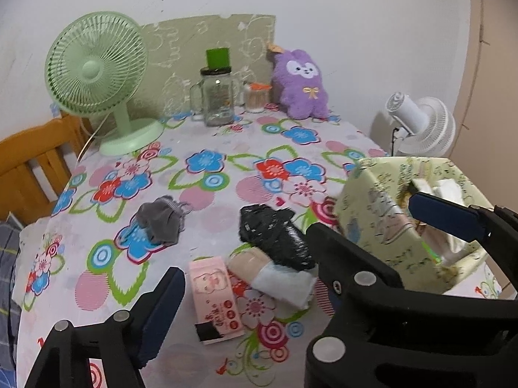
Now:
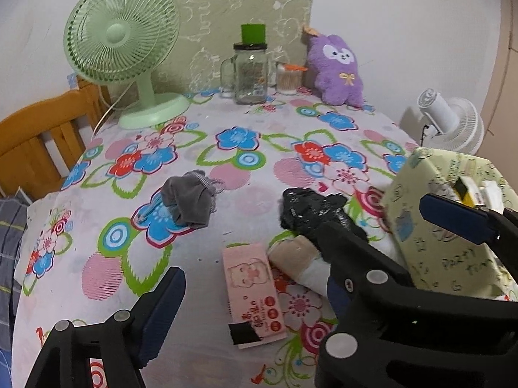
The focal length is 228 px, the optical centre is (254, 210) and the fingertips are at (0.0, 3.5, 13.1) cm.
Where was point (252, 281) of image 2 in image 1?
[213, 288]
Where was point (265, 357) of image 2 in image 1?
[227, 351]
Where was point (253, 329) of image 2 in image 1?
[215, 327]
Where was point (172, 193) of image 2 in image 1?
[145, 217]
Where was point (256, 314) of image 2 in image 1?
[217, 315]
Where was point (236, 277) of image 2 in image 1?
[200, 285]
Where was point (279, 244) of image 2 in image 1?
[236, 255]
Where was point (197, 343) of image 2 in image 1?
[171, 342]
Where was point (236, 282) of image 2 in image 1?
[200, 289]
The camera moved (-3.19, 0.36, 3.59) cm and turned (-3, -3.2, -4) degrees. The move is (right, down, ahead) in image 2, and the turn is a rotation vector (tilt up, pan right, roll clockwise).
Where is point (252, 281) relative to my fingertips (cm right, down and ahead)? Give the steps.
Match in image 1: (213, 288)
Lens distortion: too large to triangulate
Estimated depth ≈ 18.6 cm
Right of the camera ≈ -0.2 cm
Down from the camera ≈ 6.0 cm
From the fingertips = (right, down, depth) - fingertips = (-0.2, 6.0, 18.6) - (0.0, 3.5, 13.1) = (-0.2, 2.5, 5.5) cm
Between the fingers? no
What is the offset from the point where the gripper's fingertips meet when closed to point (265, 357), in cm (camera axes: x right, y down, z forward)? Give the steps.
Match in image 1: (227, 351)
Lens distortion: too large to triangulate
Estimated depth ≈ 15.1 cm
Right of the camera ≈ 0.8 cm
Down from the camera ≈ 11.5 cm
From the fingertips = (right, down, depth) - fingertips = (0.8, 11.5, 15.1) - (0.0, 3.5, 13.1) = (0.8, 8.0, 2.0) cm
Between the fingers? no
